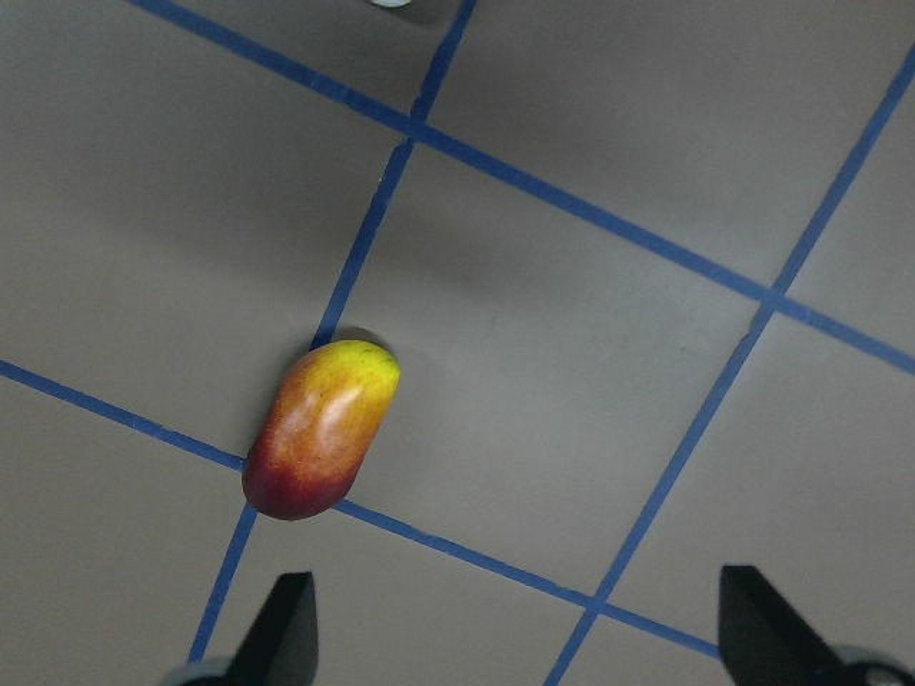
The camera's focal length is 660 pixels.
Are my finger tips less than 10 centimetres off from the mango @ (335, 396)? no
